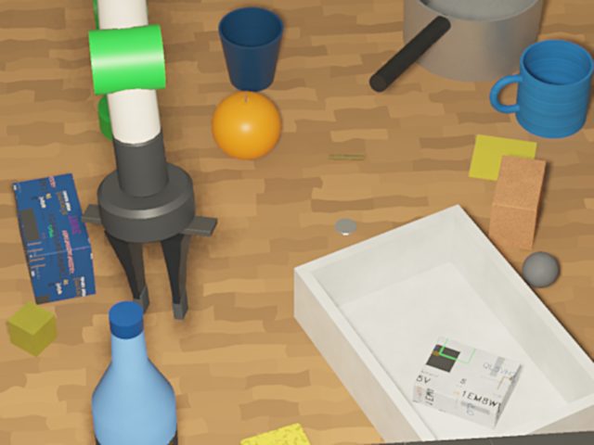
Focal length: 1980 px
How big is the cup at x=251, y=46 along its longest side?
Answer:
~0.10 metres.
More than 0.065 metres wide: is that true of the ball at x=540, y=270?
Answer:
No.
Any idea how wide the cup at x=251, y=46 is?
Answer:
~0.07 metres.
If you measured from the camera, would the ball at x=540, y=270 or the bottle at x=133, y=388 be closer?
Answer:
The bottle.
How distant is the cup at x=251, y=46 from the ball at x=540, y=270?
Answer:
~0.49 metres.
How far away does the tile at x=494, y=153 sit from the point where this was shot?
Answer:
~2.29 metres.
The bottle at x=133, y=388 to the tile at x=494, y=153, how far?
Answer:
~0.70 metres.
